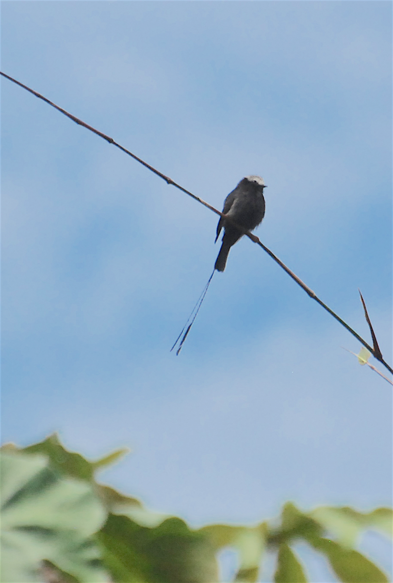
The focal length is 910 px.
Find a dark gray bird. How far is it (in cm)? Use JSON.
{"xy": [241, 214], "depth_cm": 116.1}
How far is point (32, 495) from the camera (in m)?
0.606
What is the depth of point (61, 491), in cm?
60.8
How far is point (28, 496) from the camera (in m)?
0.605
